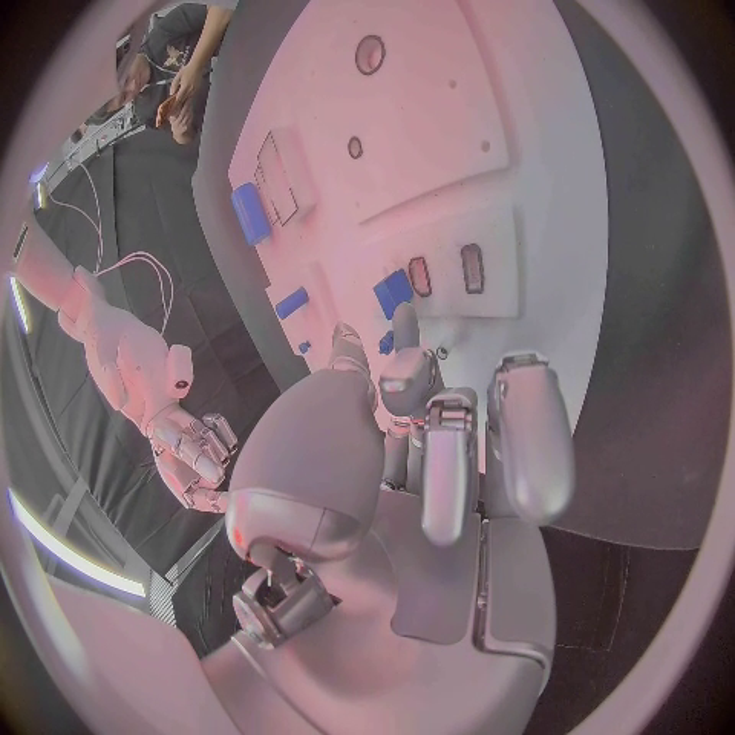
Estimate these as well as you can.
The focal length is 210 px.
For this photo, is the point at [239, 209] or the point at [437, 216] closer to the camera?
The point at [437, 216]

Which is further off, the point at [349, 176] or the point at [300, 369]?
The point at [300, 369]

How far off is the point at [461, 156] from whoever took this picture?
7.8 cm

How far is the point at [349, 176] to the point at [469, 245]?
9.2 cm

